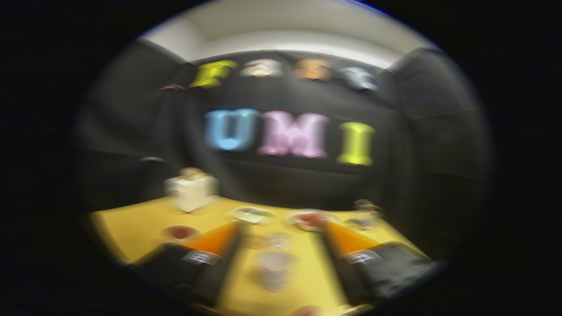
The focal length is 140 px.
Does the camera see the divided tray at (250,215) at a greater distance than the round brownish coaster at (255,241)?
Yes.

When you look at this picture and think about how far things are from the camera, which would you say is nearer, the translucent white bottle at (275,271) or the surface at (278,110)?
The translucent white bottle at (275,271) is closer.

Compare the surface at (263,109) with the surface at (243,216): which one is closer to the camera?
The surface at (243,216) is closest.

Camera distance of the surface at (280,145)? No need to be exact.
85 cm, roughly.

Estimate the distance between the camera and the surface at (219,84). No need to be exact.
88 cm from the camera.

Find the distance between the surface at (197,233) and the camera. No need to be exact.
About 37 cm from the camera.

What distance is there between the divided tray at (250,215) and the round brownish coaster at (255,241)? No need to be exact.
Just about 19 cm.

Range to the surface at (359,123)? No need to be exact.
81 cm, roughly.

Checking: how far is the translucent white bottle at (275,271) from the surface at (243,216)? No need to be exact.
Roughly 39 cm in a straight line.

